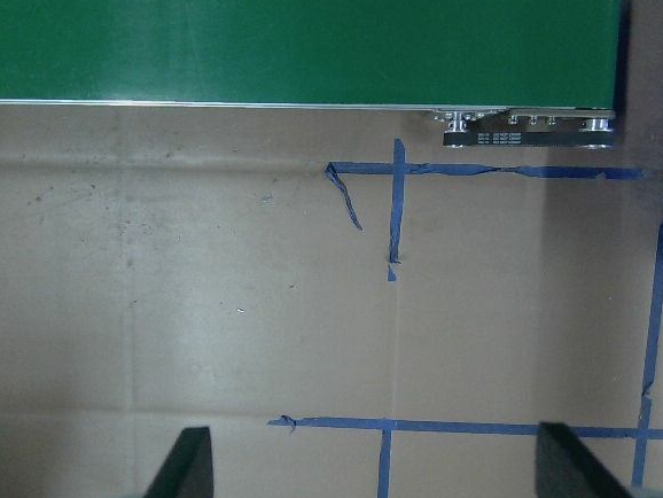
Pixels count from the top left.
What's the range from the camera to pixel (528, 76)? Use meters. 0.39m
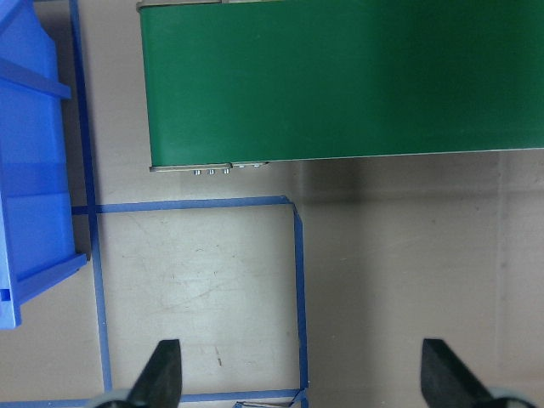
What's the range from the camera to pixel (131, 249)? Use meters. 0.47m
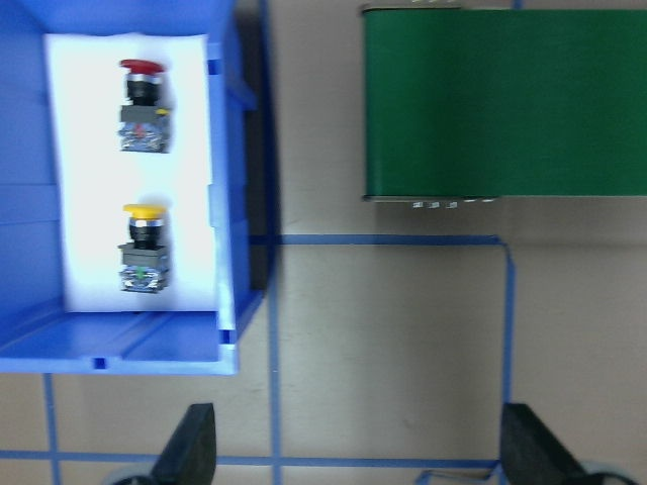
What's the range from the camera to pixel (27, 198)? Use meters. 0.40m
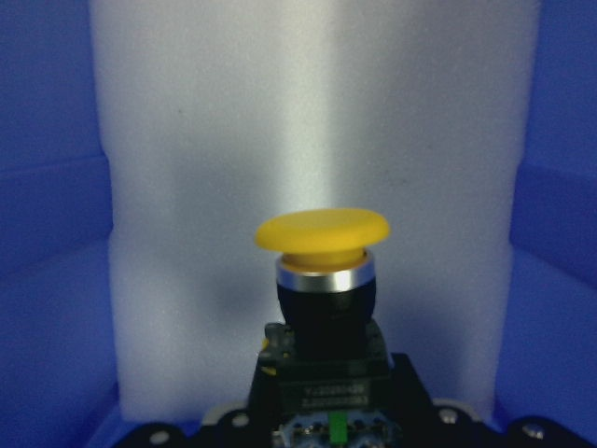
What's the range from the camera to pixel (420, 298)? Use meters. 0.19m
